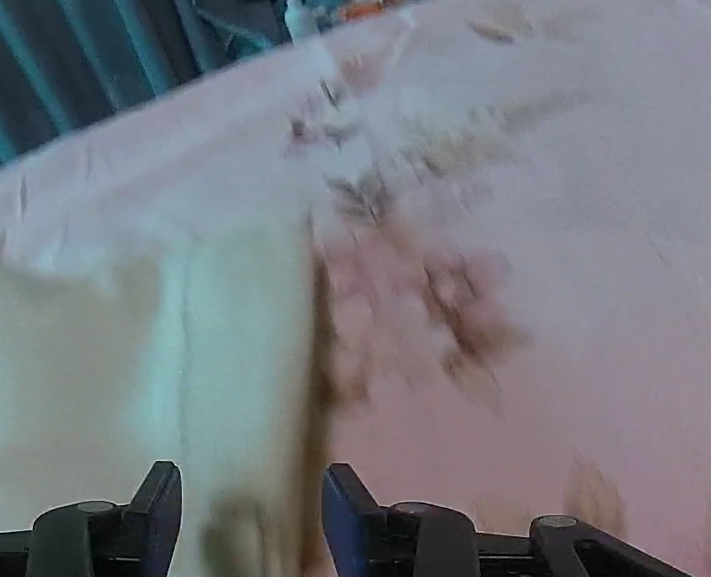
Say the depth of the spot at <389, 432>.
roughly 24.3 cm

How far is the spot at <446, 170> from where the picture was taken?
roughly 34.3 cm

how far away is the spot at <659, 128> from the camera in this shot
roughly 32.0 cm

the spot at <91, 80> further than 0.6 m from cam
yes

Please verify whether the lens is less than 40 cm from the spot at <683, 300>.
yes

